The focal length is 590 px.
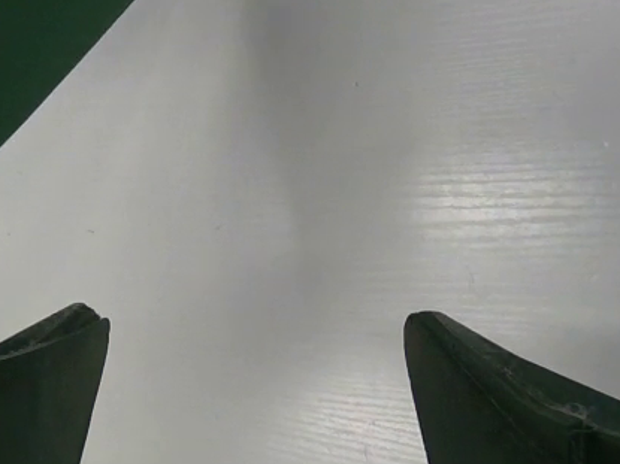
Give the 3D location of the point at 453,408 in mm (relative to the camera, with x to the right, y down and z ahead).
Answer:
(27, 34, 114)

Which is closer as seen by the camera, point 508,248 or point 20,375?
point 20,375

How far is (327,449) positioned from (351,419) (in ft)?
0.074

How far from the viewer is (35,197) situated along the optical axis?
425mm

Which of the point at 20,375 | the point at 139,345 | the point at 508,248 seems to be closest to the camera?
the point at 20,375

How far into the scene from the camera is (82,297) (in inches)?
15.76

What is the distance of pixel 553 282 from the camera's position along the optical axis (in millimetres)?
271

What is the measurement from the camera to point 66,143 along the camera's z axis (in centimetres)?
41.2

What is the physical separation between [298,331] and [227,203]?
8.7cm

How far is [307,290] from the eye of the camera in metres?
0.325

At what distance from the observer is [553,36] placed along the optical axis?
0.274 m

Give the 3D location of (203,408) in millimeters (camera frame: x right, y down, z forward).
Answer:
(-65, 108, 352)

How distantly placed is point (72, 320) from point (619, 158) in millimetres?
236

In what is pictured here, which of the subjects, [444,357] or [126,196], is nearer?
[444,357]

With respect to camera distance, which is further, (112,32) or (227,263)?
(112,32)

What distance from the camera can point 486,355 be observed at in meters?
0.106

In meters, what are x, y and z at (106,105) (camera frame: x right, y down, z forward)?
(-0.140, -0.088, 0.395)

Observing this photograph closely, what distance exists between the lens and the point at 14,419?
9.2cm

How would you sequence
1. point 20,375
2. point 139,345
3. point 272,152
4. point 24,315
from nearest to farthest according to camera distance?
point 20,375 < point 272,152 < point 139,345 < point 24,315

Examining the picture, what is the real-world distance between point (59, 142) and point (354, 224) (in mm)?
239

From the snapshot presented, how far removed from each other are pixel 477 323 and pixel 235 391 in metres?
0.146

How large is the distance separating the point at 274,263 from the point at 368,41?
0.130m

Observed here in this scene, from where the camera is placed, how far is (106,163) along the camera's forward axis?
39.4 centimetres
